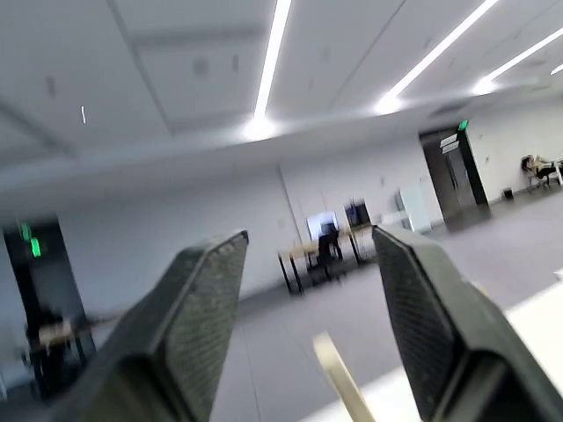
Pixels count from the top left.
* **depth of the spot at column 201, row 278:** 7 centimeters.
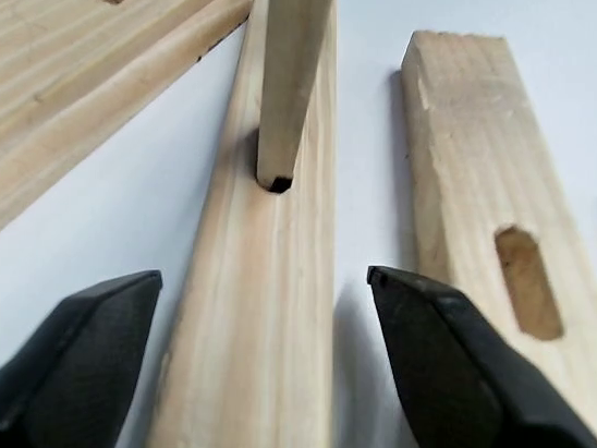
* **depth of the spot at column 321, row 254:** 10 centimeters.
